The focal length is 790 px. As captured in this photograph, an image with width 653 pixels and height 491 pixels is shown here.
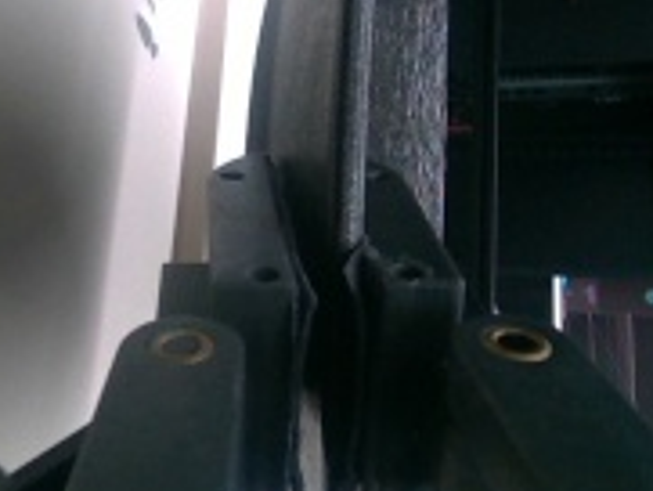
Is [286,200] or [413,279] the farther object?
[286,200]

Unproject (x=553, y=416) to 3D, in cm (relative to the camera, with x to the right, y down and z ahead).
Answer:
(1.8, 1.3, 6.6)

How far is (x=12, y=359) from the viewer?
20.9cm

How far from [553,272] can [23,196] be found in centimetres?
161.2

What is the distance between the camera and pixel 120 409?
0.06 m

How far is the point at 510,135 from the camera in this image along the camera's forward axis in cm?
203.4

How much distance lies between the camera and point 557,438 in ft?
0.21

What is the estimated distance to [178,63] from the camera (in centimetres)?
30.2

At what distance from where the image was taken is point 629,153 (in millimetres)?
1959

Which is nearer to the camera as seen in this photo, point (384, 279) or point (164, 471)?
point (164, 471)

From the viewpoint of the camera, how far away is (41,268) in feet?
0.72

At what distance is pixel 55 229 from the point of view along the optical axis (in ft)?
0.74

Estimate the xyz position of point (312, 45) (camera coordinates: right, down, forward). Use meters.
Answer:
(-0.002, -0.027, 0.105)

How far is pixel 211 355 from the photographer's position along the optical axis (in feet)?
0.23

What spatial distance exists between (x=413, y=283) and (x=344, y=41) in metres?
0.03

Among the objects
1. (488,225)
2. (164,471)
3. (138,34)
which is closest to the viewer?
(164,471)

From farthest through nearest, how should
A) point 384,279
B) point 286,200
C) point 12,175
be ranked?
point 12,175 > point 286,200 > point 384,279

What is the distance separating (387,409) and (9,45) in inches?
6.43

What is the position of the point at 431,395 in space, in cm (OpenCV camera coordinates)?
(1.0, 1.5, 8.4)

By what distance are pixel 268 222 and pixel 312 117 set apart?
1.7 centimetres

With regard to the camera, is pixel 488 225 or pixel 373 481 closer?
pixel 373 481

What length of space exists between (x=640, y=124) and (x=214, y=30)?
1.83 metres

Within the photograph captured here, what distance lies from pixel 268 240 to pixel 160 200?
0.21 m
